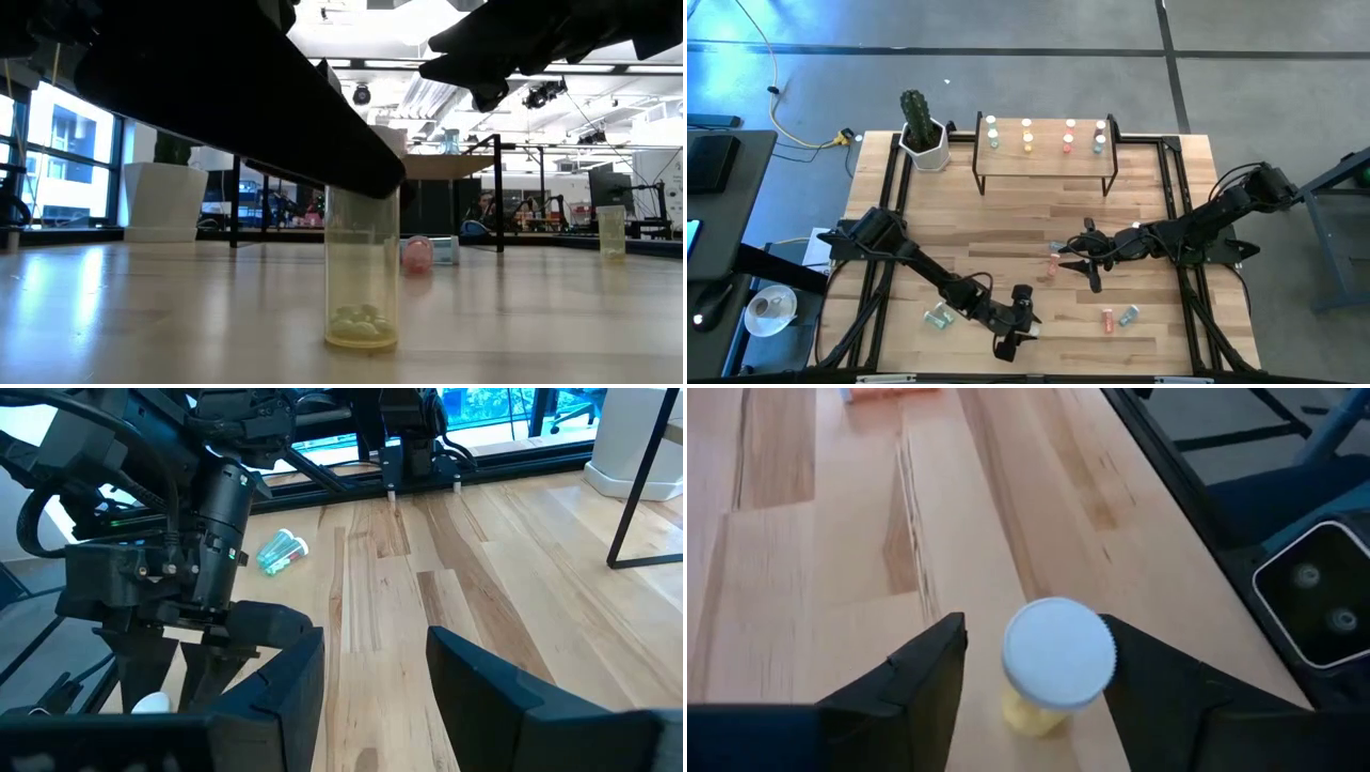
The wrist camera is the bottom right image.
Right now, the white cap seen at (1057,653) is 1.1 inches from the gripper tips.
